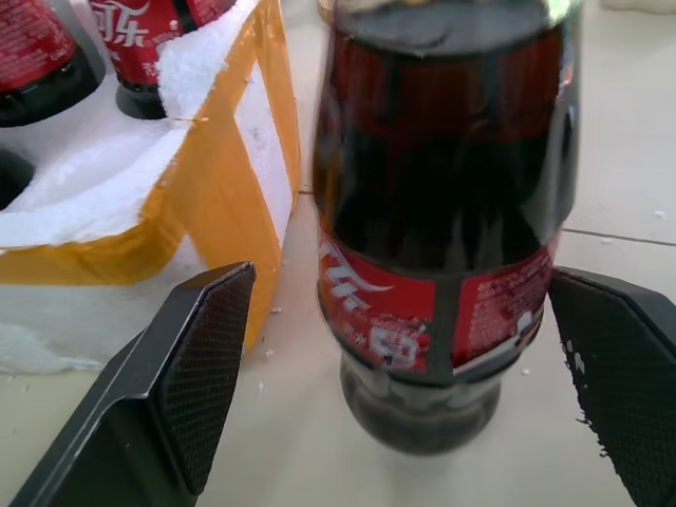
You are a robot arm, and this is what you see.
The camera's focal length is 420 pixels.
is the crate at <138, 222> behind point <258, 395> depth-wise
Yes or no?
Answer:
No.
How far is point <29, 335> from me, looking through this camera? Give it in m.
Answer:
Close to 0.137 metres.
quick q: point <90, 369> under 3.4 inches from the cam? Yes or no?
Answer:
No.
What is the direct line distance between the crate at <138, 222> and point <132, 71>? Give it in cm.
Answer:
It comes to 9.9 centimetres.
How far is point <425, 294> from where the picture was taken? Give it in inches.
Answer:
Around 3.0 inches.
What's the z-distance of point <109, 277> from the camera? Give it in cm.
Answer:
Around 9.6 centimetres.
